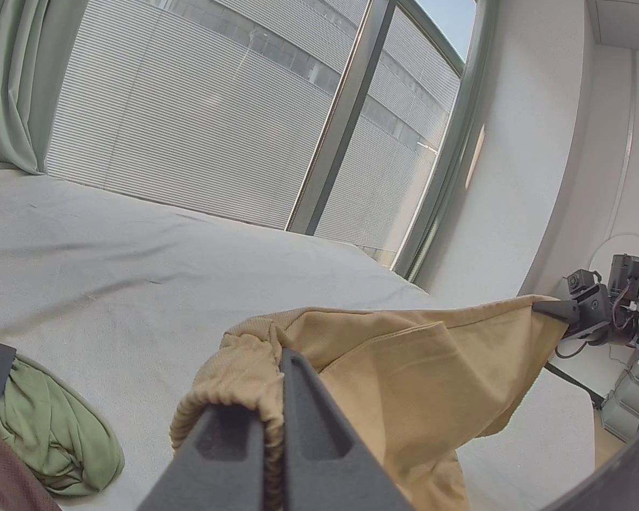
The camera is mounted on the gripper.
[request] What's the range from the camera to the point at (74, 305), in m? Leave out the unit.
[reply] 0.33
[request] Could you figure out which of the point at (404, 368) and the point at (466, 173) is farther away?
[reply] point at (466, 173)
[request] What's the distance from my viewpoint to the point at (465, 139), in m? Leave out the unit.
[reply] 1.89
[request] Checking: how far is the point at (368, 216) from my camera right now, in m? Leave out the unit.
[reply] 1.86
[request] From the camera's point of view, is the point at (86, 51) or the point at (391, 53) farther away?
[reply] point at (391, 53)
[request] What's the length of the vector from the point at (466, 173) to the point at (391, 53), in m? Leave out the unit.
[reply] 1.04
